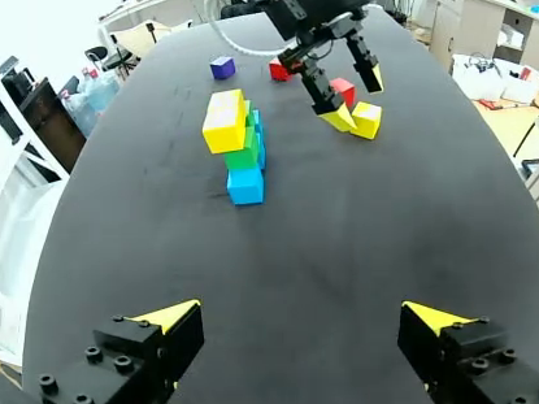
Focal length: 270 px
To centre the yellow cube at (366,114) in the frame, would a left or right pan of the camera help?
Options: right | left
right
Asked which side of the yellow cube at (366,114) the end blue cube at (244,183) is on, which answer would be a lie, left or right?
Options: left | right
right
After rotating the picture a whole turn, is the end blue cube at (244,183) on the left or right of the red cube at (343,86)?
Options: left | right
left
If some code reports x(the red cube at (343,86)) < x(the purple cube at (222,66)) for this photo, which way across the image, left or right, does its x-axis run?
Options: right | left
left
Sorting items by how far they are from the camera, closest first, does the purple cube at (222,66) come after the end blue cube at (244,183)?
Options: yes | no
yes
